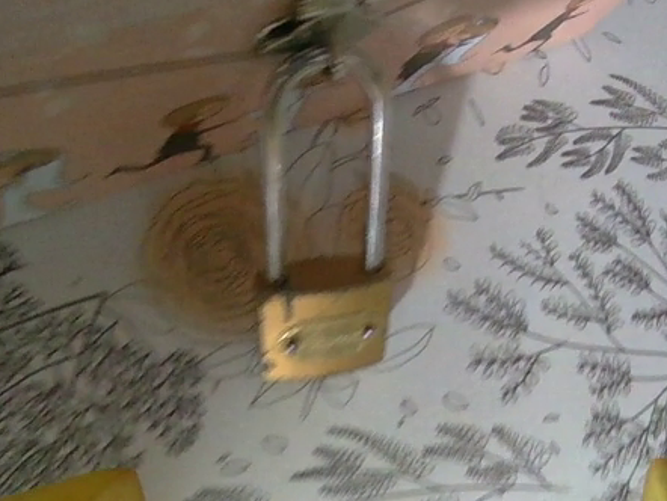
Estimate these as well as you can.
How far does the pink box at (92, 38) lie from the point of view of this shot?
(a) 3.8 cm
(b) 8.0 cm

b

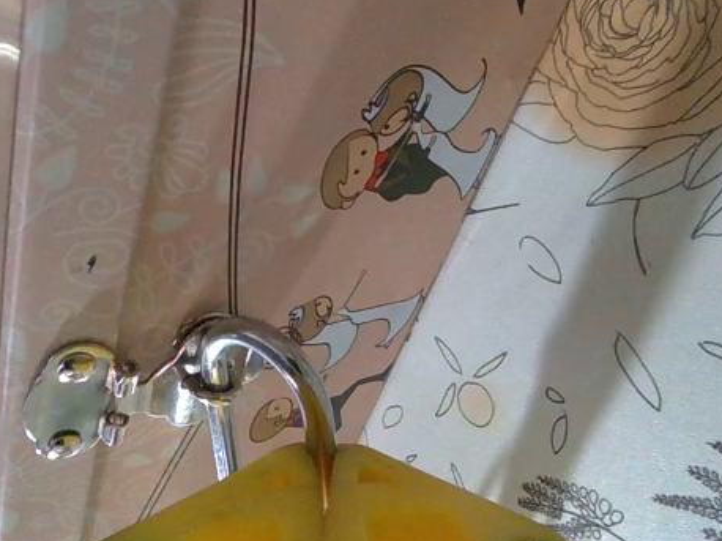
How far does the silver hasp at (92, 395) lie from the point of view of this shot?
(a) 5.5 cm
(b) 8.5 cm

b

